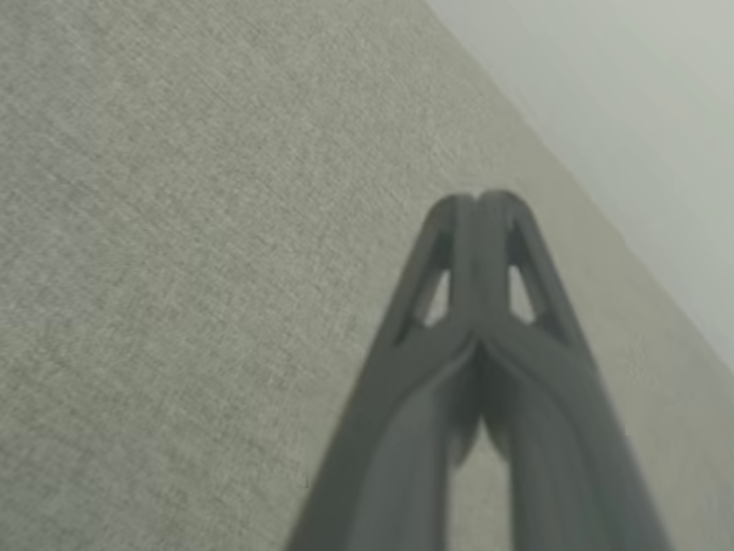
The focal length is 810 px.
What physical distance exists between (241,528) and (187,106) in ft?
0.386

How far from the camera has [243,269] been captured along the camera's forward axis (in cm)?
23.9

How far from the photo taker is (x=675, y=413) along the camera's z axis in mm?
416

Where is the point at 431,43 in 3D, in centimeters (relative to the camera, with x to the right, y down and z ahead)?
(3.1, -11.6, 39.6)

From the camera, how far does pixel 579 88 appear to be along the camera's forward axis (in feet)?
2.111

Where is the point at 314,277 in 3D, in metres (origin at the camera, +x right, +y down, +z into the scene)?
(-0.015, 0.000, 0.256)

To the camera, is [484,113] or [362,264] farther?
[484,113]

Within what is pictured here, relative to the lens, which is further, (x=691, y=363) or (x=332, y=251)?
(x=691, y=363)

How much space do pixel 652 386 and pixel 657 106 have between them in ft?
1.047

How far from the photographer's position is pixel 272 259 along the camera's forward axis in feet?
0.811

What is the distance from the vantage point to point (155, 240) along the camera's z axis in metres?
0.221

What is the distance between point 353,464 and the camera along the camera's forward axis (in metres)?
0.071

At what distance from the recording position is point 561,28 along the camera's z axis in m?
0.612

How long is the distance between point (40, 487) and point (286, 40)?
175 millimetres

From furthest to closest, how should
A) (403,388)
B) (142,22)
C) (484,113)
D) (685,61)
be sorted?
(685,61) > (484,113) > (142,22) > (403,388)

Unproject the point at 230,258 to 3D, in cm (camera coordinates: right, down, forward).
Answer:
(-3.7, -0.6, 23.6)

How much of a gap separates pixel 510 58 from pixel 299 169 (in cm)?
41.7

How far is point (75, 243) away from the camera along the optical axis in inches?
8.08

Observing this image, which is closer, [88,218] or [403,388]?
[403,388]

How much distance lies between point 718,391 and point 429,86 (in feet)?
0.890

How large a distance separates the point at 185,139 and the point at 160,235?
3.4 cm

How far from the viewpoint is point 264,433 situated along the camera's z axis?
22.5 centimetres

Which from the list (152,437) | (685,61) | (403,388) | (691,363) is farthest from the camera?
(685,61)
